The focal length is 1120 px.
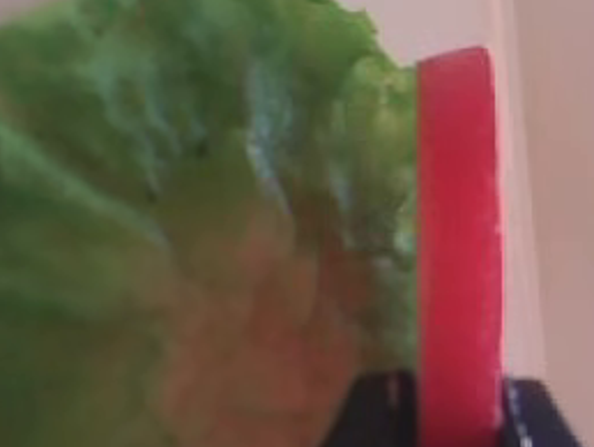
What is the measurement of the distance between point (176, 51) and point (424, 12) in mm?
80

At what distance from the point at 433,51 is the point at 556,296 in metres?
0.067

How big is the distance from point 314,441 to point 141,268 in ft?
0.139

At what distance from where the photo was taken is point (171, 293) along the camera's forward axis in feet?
0.501

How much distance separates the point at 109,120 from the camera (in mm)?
142

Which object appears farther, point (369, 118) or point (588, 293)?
point (588, 293)

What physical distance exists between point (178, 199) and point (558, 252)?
0.120 metres

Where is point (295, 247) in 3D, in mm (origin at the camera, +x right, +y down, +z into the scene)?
(0, 4, 168)

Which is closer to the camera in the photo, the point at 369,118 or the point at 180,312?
the point at 180,312

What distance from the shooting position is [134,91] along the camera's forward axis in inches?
5.70

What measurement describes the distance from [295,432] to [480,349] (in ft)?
0.228

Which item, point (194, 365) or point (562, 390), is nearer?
point (194, 365)

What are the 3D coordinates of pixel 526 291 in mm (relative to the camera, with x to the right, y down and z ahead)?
(51, 15, 249)

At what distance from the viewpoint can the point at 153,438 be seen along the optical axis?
15.2 centimetres

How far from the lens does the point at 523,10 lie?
23.4 cm

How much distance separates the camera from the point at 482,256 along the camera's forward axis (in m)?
0.108

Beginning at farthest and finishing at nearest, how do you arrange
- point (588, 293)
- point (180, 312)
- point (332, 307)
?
point (588, 293) → point (332, 307) → point (180, 312)

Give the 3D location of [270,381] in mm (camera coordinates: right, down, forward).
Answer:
(-4, 23, 166)

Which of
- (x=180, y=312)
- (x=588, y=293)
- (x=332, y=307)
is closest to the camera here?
(x=180, y=312)

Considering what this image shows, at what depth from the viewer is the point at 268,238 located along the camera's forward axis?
0.165m

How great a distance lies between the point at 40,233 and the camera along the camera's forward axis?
13.7cm

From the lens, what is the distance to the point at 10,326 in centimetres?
13.7
